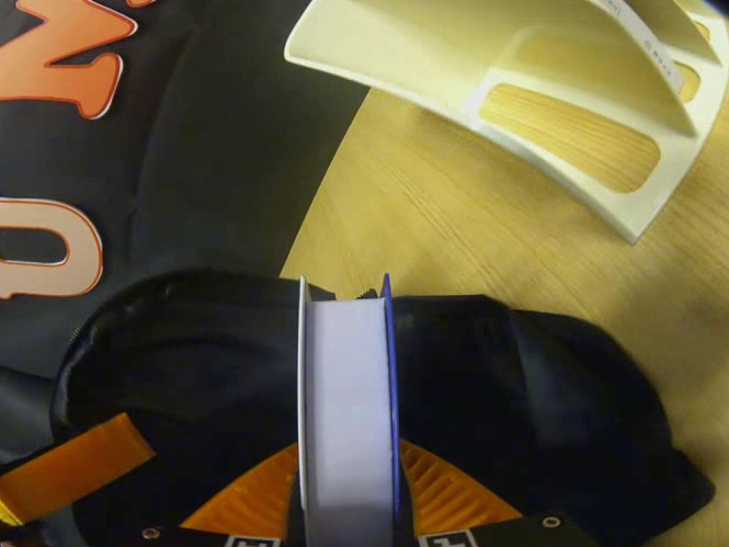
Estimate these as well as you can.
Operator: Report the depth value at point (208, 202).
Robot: About 57 cm
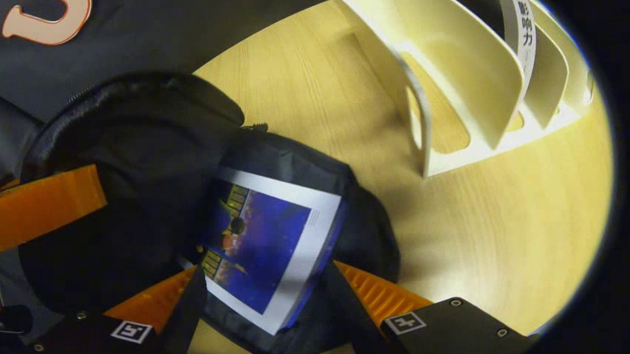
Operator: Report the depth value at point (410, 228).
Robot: About 21 cm
